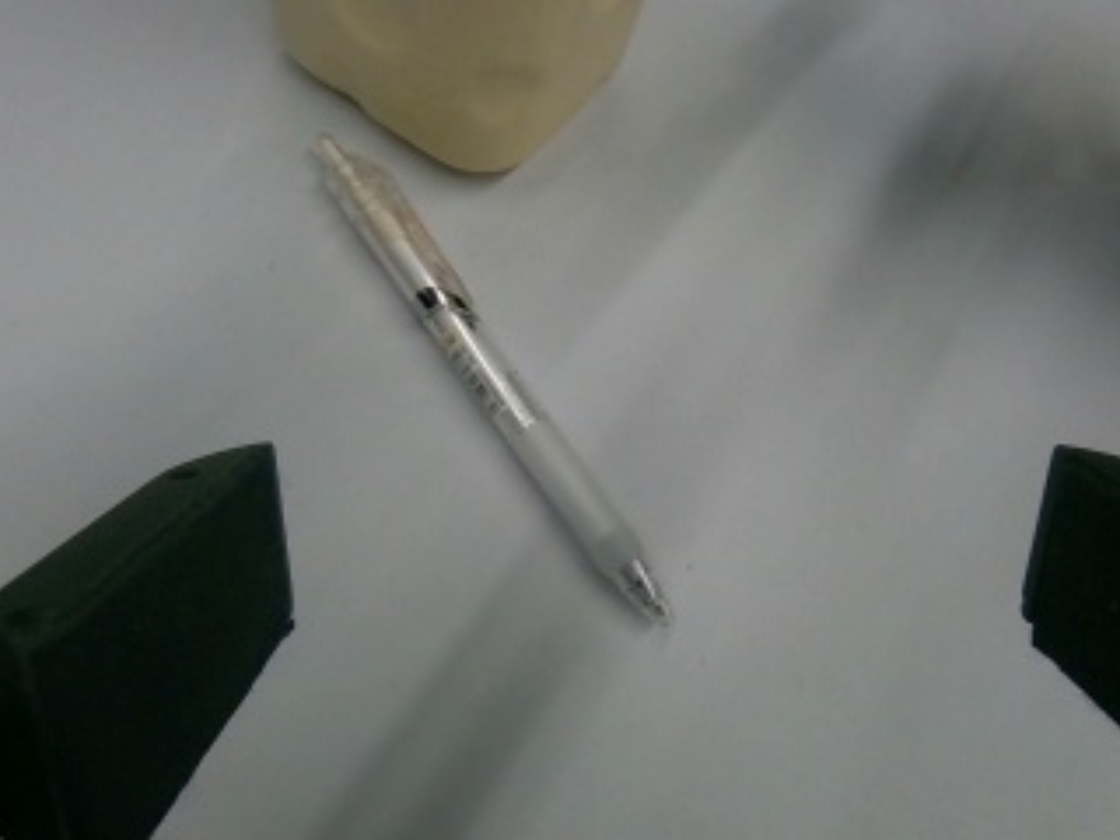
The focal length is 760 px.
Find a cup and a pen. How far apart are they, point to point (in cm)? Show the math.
Cup: pixel (456, 68), depth ≈ 17.7 cm
Pen: pixel (484, 372), depth ≈ 18.0 cm
Gap in the image plane ≈ 7.1 cm
Depth gap = 18.0 − 17.7 = 0.3 cm
Distance = √(gap in the image plane² + depth gap²) = √(7.1² + 0.3²) = 7.1 cm
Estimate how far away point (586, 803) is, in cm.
15.8
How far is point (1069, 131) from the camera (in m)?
0.29
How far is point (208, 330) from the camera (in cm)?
17.7
